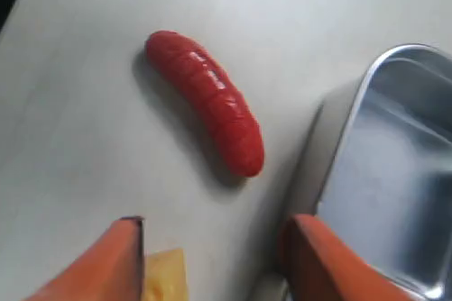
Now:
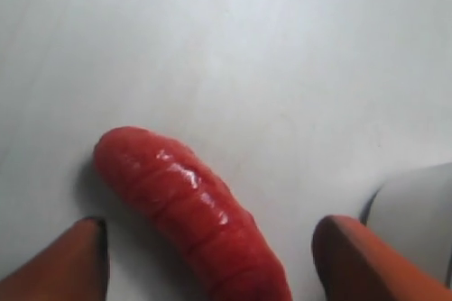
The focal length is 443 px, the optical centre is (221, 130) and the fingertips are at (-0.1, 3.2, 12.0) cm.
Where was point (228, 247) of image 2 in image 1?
[224, 103]
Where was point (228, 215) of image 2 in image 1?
[224, 85]
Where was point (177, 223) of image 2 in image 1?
[193, 88]
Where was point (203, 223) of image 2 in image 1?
[209, 88]
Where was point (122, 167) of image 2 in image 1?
[161, 52]
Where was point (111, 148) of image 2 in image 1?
[155, 41]
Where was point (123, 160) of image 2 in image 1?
[162, 48]
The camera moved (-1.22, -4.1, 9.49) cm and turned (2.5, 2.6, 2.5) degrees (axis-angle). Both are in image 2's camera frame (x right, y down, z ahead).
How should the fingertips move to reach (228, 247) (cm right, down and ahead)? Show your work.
In image 1: (224, 103)
Lens distortion: small
Corrected for the turn = (224, 103) rotated by (-2.5, -2.6, -2.5) degrees = (203, 123)
Shift in y = 123 - 247 = -124 px
Pixels from centre = 123 - 130 = -7 px
Depth = (focal length * move down - pixels from centre * move ahead) / shift = (443 * (-4.1) - (-7) * 9.49) / (-124) = (-1816.3 - (-66.43)) / (-124) = -1749.87 / (-124) = 14.1 cm
Right of the camera = (x - centre x) * depth / focal length = (228 - 221) * 14.1 / 443 = 0.2 cm
Down from the camera = (y - centre y) * depth / focal length = (247 - 130) * 14.1 / 443 = 3.7 cm
Offset = (right, down, depth) - fingertips = (0.2, 3.7, 14.1) - (-0.1, 3.2, 12.0) = (0.3, 0.5, 2.1) cm
Would the fingertips close on that exact spot? no
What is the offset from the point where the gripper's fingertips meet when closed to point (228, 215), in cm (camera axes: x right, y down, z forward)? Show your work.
In image 1: (224, 85)
Lens distortion: small
Corrected for the turn = (224, 85) rotated by (-2.5, -2.6, -2.5) degrees = (202, 105)
Shift in y = 105 - 215 = -110 px
Pixels from centre = 105 - 130 = -25 px
Depth = (focal length * move down - pixels from centre * move ahead) / shift = (443 * (-4.1) - (-25) * 9.49) / (-110) = (-1816.3 - (-237.25)) / (-110) = -1579.05 / (-110) = 14.4 cm
Right of the camera = (x - centre x) * depth / focal length = (228 - 221) * 14.4 / 443 = 0.2 cm
Down from the camera = (y - centre y) * depth / focal length = (215 - 130) * 14.4 / 443 = 2.8 cm
Offset = (right, down, depth) - fingertips = (0.2, 2.8, 14.4) - (-0.1, 3.2, 12.0) = (0.3, -0.4, 2.4) cm
Would the fingertips close on that exact spot? no
